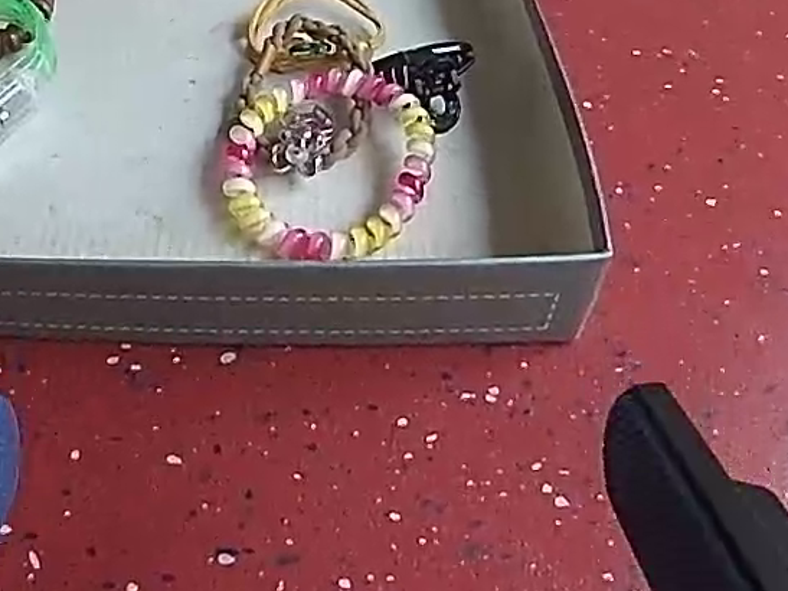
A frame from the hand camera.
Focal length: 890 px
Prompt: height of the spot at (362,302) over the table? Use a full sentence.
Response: The spot at (362,302) is 2.2 cm above the table.

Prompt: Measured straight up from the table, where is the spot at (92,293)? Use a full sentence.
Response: The spot at (92,293) is 2.6 cm above the table.

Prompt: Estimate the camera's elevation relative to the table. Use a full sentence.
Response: The camera is 19.5 cm above the table.

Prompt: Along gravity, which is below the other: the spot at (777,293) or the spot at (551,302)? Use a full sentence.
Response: The one that's lower is the spot at (777,293).

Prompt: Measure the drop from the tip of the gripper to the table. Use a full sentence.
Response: To bring its tips level with the table, the hand must descend 8.0 cm.

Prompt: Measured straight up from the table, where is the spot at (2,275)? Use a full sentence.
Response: Relative to the table, the height of the spot at (2,275) is 3.2 cm.

